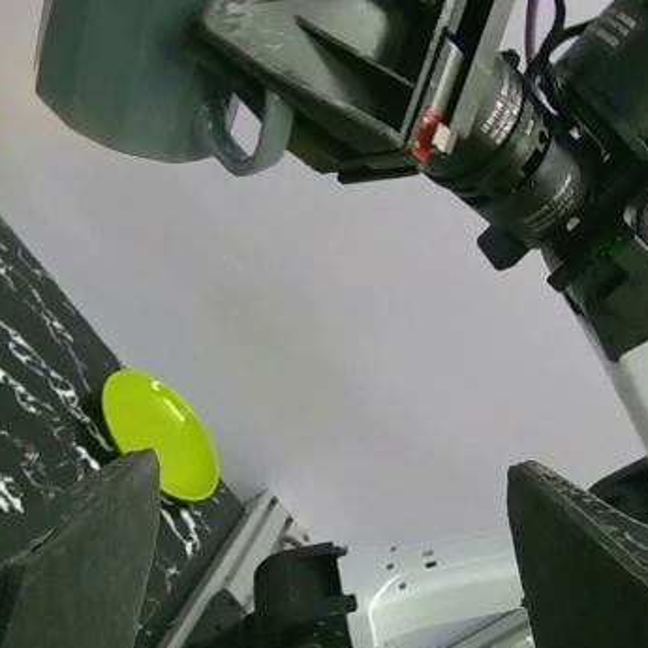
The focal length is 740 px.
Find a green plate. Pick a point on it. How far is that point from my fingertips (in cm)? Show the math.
Where the fingertips would meet: at (337, 477), depth ≈ 14.9 cm
Green plate: at (149, 417), depth ≈ 73.9 cm
Ahead = object depth − fingertip depth = 73.9 − 14.9 = 59.0 cm
Right of the fingertips ≈ -19.7 cm
Down from the fingertips ≈ 1.6 cm
Total distance = √(ahead² + right² + down²) = √(59.0² + (-19.7)² + 1.6²) = 62.2 cm
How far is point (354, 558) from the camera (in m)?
0.55
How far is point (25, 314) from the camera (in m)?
0.68
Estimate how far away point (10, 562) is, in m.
0.09
